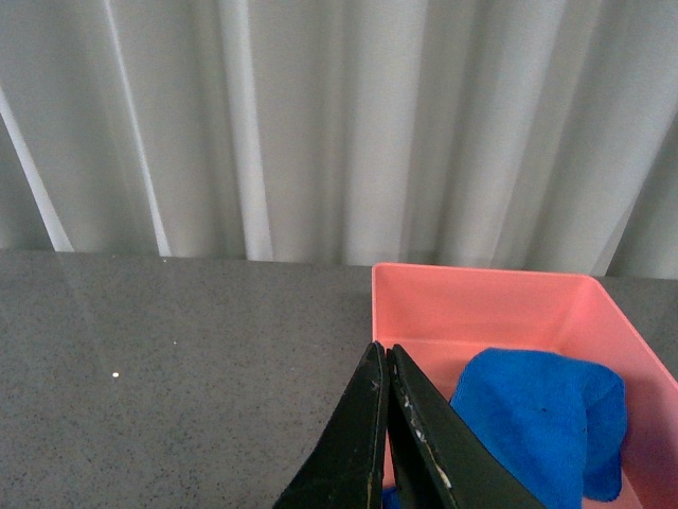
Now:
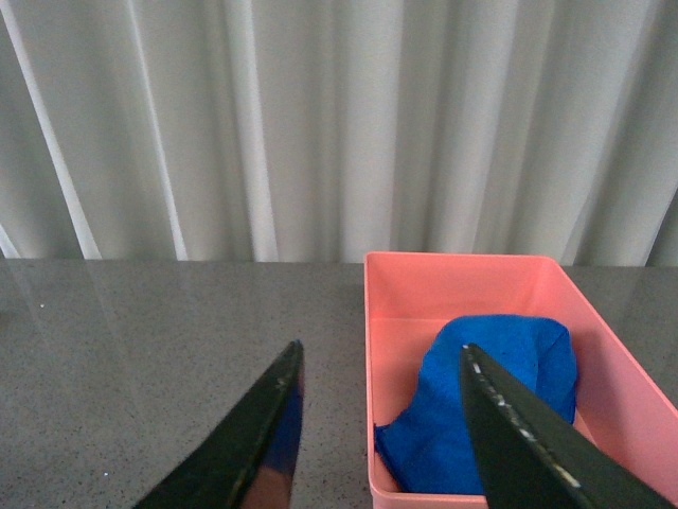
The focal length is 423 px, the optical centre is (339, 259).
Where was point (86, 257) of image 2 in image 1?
[56, 248]
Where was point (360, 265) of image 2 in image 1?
[366, 269]
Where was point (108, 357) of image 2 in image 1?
[68, 379]
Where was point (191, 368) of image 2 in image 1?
[164, 396]
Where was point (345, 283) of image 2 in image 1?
[348, 290]
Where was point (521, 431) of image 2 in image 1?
on the gripper
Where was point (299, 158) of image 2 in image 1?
[298, 145]
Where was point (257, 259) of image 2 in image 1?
[250, 257]
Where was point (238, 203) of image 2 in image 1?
[229, 193]
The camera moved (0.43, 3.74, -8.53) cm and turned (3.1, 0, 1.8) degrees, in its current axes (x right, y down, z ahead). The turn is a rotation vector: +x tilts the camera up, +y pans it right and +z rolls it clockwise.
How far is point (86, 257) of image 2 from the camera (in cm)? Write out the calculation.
Match in image 1: (56, 248)
Lens distortion: small
Corrected for the turn = (56, 248) rotated by (-3.1, 0, -1.8) degrees = (56, 280)
Shift in x = 56 - 86 = -30 px
Pixels from centre = 56 - 339 = -283 px
Depth = (focal length · move right - pixels from centre · move ahead) / shift = (423 · 0.43 - (-283) · (-8.53)) / (-30) = (181.89 - 2413.99) / (-30) = -2232.1 / (-30) = 74.4 cm
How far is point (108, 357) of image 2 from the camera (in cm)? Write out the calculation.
Match in image 1: (68, 379)
Lens distortion: small
Corrected for the turn = (68, 379) rotated by (-3.1, 0, -1.8) degrees = (68, 413)
Shift in y = 413 - 357 = 56 px
Pixels from centre = 413 - 259 = 154 px
Depth = (focal length · move down - pixels from centre · move ahead) / shift = (423 · 3.74 - 154 · (-8.53)) / 56 = (1582.02 - (-1313.62)) / 56 = 2895.64 / 56 = 51.7 cm
